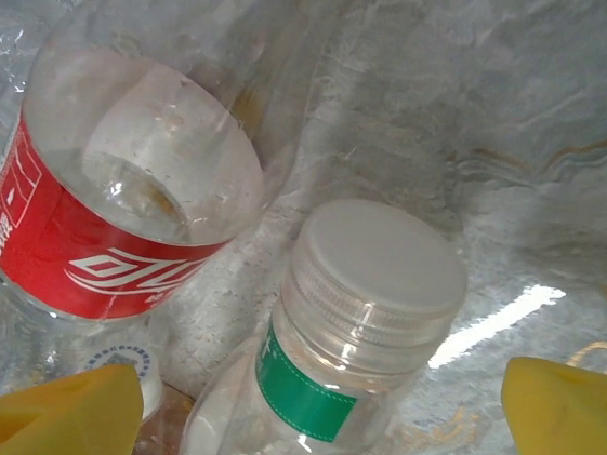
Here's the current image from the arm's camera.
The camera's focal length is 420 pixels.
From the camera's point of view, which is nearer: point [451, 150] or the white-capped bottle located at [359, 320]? white-capped bottle located at [359, 320]
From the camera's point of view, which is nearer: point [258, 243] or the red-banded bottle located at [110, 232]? red-banded bottle located at [110, 232]
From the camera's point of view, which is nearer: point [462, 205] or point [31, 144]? point [31, 144]
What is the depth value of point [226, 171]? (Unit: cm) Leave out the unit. 10.5
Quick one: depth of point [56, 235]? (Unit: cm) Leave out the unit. 9.5
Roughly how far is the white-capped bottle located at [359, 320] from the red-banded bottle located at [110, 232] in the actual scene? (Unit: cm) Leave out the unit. 5.5
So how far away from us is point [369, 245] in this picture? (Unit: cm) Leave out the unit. 8.8
